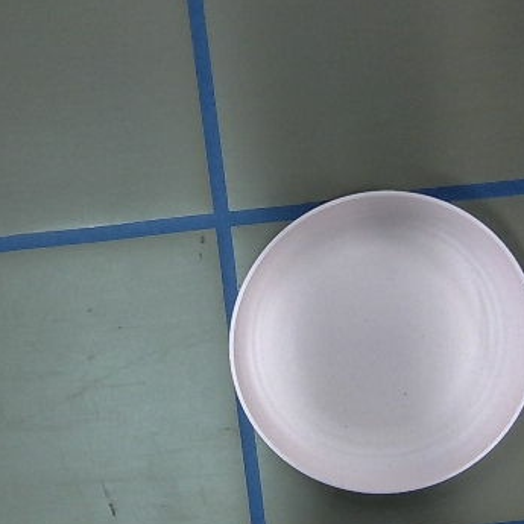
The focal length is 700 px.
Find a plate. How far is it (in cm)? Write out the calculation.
Position in the image: (386, 340)
Opposite edges: (384, 192), (384, 494)
Size in the image = 494 - 192 = 302 px
Actual size ≈ 20.3 cm
Distance = focal length × actual size / size in the image = 700 × 20.3 / 302 = 47.1 cm
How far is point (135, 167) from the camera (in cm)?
46.5
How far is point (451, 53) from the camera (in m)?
0.450
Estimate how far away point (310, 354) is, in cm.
48.0
